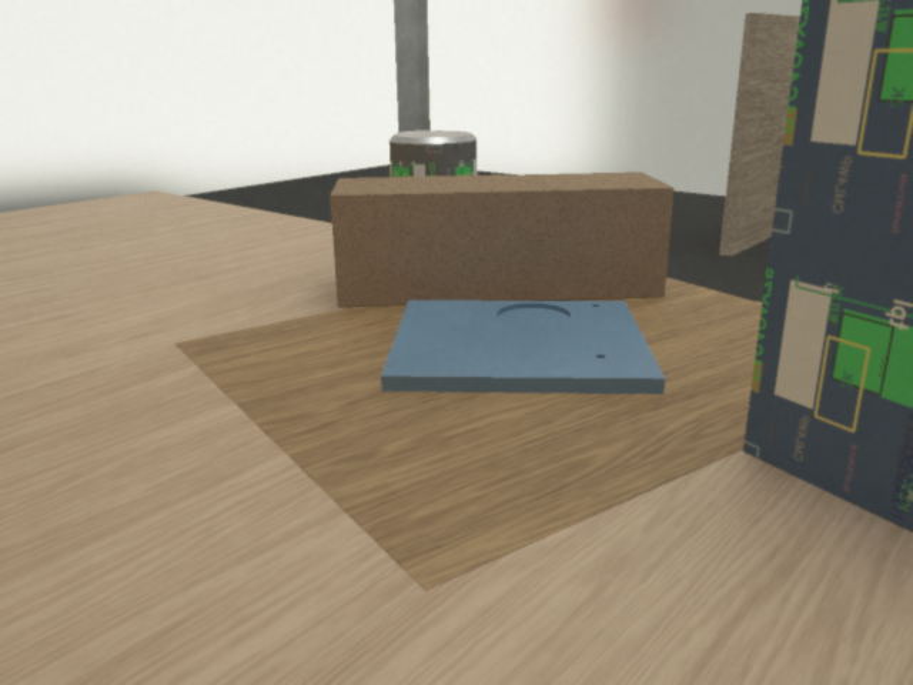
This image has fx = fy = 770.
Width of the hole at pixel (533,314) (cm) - 4.9 centimeters
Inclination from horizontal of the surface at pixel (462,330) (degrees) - 0°
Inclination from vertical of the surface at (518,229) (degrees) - 0°
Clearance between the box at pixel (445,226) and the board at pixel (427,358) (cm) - 1.8 centimeters
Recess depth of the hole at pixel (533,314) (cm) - 0.4 centimeters
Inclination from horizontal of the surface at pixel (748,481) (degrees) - 0°
